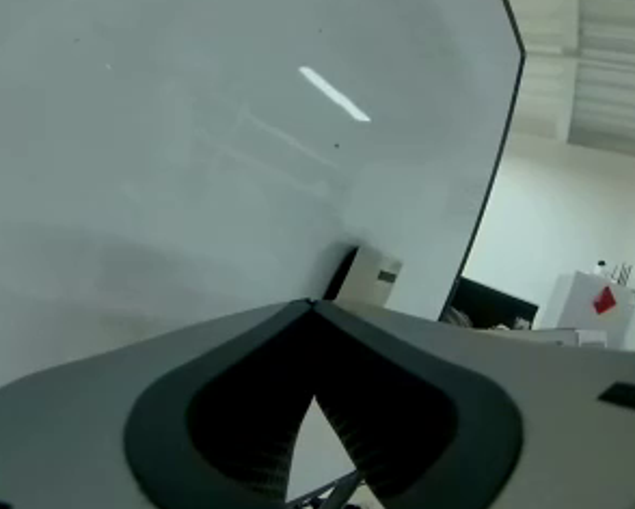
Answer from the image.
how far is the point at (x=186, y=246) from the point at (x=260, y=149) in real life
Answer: roughly 8.4 centimeters
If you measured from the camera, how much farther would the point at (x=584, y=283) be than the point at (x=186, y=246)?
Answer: roughly 189.9 centimeters
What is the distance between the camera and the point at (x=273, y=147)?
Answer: roughly 22.7 centimeters
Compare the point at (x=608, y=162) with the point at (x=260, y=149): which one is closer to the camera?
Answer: the point at (x=260, y=149)
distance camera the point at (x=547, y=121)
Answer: roughly 267.7 centimeters
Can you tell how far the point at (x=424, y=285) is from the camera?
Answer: roughly 50.4 centimeters
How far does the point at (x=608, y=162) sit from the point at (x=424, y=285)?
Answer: roughly 336.5 centimeters
